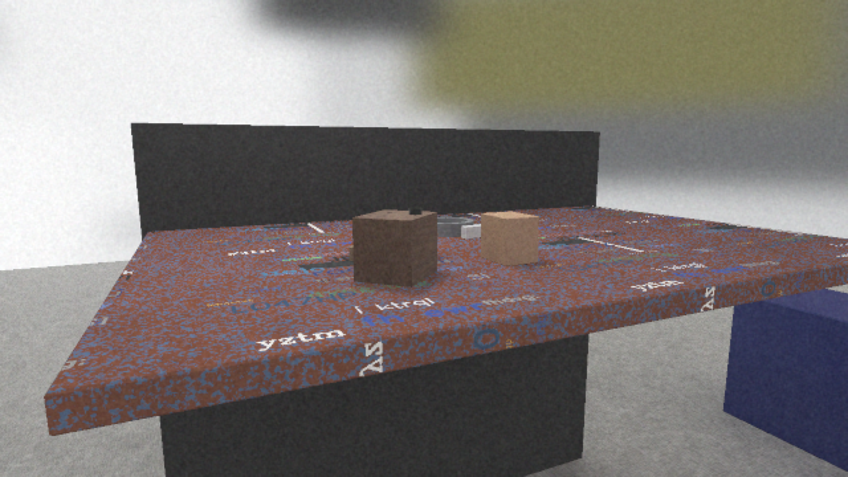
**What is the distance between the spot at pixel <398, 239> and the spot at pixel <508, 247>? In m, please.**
around 0.170 metres

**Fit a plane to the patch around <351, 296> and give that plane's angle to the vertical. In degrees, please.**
around 90 deg

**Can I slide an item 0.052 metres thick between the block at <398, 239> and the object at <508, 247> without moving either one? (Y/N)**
Y

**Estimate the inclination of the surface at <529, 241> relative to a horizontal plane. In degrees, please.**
around 90 deg

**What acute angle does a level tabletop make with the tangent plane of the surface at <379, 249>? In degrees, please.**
around 90 deg

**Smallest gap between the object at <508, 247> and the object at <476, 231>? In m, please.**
around 0.141 metres

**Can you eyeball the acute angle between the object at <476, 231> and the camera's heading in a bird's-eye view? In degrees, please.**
around 57 deg

